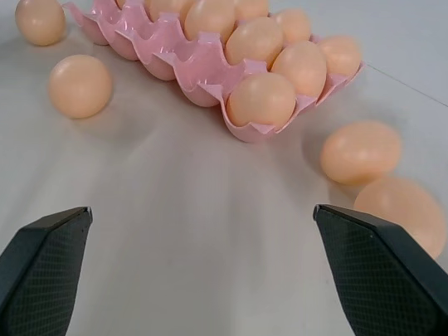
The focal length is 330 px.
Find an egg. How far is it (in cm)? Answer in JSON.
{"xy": [264, 97], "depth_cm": 21.8}
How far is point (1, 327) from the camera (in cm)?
5.5
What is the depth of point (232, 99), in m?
0.23
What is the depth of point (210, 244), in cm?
19.0
